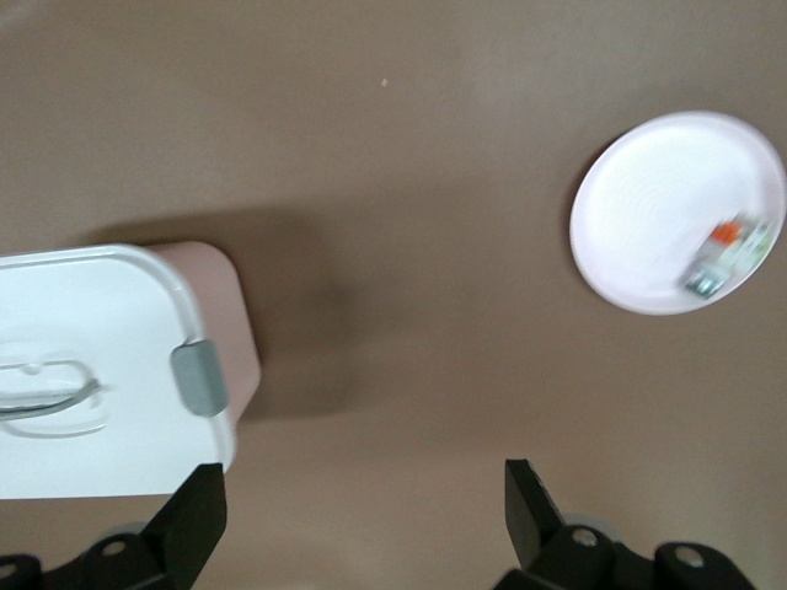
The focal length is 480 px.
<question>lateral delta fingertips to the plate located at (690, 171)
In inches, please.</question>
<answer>Looks like 11.2 in to the right.</answer>
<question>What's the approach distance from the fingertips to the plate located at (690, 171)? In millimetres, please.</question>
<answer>288 mm or so.</answer>
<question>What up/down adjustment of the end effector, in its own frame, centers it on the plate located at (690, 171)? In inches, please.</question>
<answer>It's 5.6 in up.</answer>
